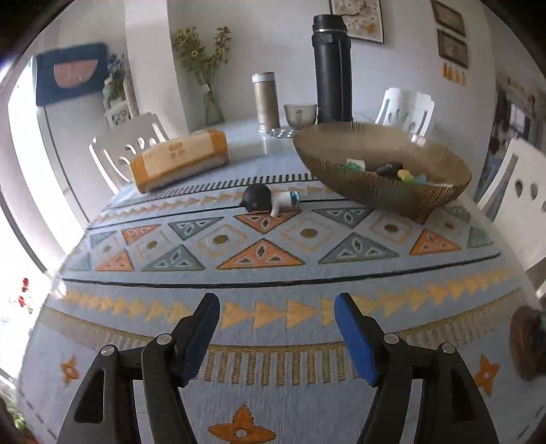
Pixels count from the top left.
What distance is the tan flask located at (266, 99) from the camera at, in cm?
51.7
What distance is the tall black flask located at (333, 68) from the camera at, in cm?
40.3
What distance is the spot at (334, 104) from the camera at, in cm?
48.0
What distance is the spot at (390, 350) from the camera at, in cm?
6.4
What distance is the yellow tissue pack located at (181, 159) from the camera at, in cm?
34.7
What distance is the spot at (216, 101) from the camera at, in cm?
81.1
